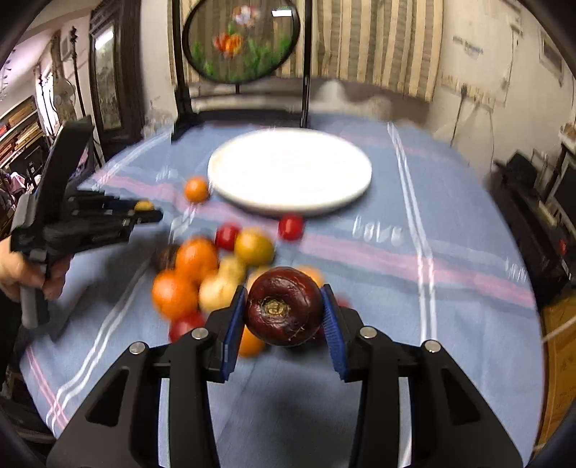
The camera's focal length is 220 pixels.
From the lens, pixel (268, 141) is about 0.41 m away.
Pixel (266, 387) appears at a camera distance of 0.14 m.
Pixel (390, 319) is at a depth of 0.18 m.
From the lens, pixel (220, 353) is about 0.07 m away.
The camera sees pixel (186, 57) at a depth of 0.39 m.
